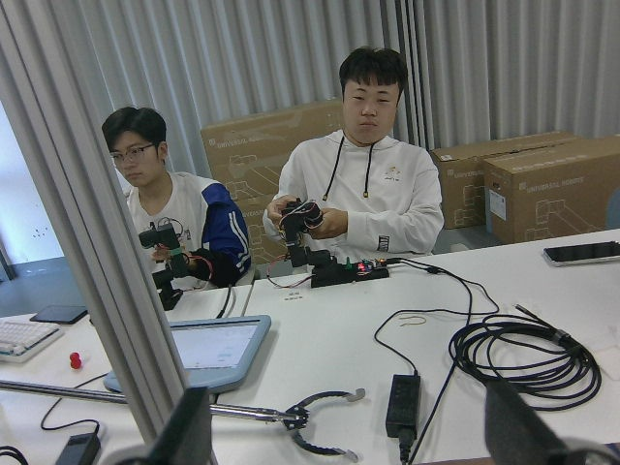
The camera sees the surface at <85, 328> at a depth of 1136 millimeters.
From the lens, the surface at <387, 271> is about 1121 millimeters away.
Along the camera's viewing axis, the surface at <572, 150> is 2659 millimeters out.
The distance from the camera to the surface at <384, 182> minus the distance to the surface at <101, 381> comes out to 501 millimeters.
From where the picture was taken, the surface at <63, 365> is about 993 millimeters away.
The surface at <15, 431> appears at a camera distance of 823 millimeters.
